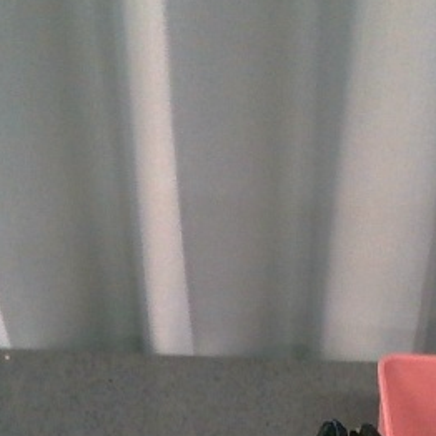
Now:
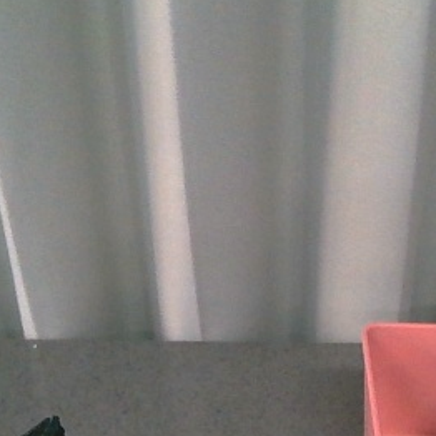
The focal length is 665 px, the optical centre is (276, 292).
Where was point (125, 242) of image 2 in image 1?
[110, 242]
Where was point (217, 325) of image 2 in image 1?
[211, 336]
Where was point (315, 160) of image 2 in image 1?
[327, 157]
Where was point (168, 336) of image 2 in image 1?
[157, 348]
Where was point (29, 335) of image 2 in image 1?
[1, 343]
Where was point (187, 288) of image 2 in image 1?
[178, 298]
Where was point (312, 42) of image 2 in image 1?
[328, 21]
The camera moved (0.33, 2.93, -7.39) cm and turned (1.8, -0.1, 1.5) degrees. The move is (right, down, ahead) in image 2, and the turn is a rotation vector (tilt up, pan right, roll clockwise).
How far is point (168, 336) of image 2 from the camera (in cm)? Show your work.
Same point in image 1: (157, 348)
Lens distortion: small
Without the rotation = (157, 348) rotated by (-1.8, 0.1, -1.5) degrees = (160, 372)
Parallax in y = 372 - 336 = 36 px
Pixels from centre = 372 - 292 = 80 px
Depth = (focal length * move down - pixels from centre * move ahead) / parallax = (665 * 2.93 - 80 * (-7.39)) / 36 = (1948.45 - (-591.2)) / 36 = 2539.65 / 36 = 70.5 cm
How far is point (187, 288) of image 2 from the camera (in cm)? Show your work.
Same point in image 1: (178, 298)
Lens distortion: small
Without the rotation = (178, 298) rotated by (-1.8, 0.1, -1.5) degrees = (180, 321)
Parallax in y = 321 - 288 = 33 px
Pixels from centre = 321 - 292 = 29 px
Depth = (focal length * move down - pixels from centre * move ahead) / parallax = (665 * 2.93 - 29 * (-7.39)) / 33 = (1948.45 - (-214.31)) / 33 = 2162.76 / 33 = 65.5 cm
